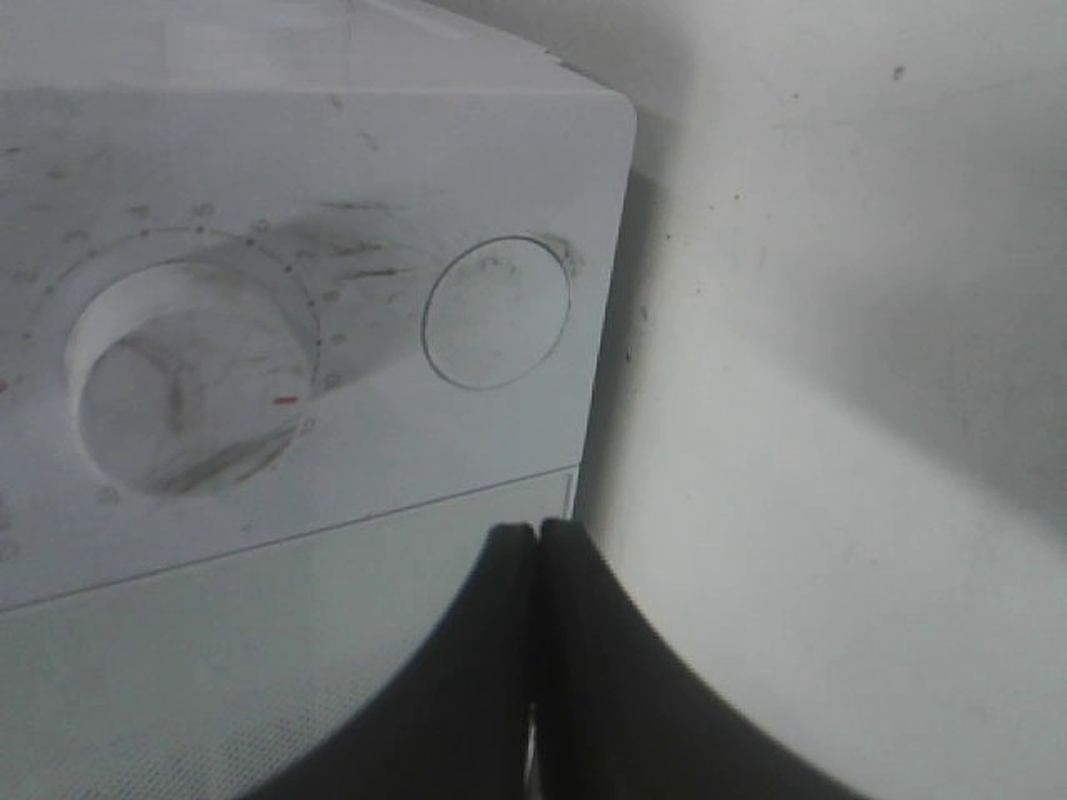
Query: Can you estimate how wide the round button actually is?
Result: 3.5 centimetres
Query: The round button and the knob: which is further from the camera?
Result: The round button
